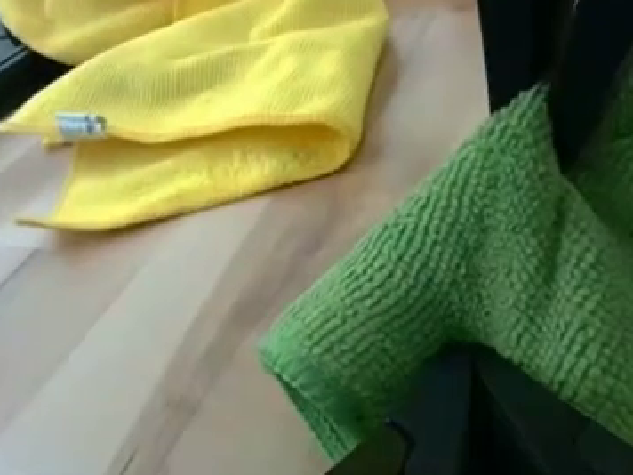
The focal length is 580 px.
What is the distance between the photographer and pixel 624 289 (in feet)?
0.282

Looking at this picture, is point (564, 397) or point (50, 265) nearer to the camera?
point (564, 397)

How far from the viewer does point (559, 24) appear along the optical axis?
0.093 m

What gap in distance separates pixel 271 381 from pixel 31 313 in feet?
0.326

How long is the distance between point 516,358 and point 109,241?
0.167 metres

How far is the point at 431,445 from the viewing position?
0.065 metres

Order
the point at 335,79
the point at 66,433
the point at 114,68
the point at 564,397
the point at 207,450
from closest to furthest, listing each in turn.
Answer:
the point at 564,397 < the point at 207,450 < the point at 66,433 < the point at 335,79 < the point at 114,68

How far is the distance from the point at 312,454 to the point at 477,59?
17.4 cm

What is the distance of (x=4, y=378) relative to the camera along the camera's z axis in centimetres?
18.2

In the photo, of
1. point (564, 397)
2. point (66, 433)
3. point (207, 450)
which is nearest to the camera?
point (564, 397)

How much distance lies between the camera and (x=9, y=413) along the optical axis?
0.555 ft

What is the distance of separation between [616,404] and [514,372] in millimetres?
16

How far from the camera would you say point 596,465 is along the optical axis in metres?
0.057

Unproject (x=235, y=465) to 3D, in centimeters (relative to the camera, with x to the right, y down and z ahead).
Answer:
(-1.8, 5.1, 13.0)

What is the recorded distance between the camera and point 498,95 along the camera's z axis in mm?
97

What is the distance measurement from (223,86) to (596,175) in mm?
183

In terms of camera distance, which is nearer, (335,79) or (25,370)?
(25,370)

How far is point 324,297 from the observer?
0.103m

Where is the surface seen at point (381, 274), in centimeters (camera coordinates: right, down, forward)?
(1.1, 0.6, 9.7)

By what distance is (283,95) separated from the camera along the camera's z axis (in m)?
0.217

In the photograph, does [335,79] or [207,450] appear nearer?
[207,450]

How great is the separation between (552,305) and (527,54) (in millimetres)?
41

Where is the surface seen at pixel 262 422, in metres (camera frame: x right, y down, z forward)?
(-0.012, 0.043, 0.136)
